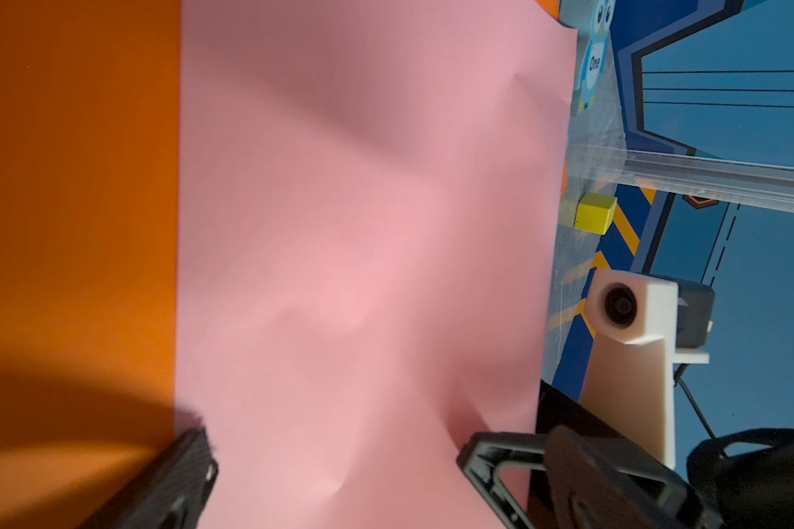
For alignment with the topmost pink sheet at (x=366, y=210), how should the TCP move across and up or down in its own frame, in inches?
It's 0.2 inches left and 1.9 inches up.
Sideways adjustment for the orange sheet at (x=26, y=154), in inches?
It comes to 2.2 inches left.
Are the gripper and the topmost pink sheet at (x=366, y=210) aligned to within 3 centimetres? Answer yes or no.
no
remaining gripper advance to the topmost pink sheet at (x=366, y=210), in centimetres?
Estimated 4.0 centimetres.
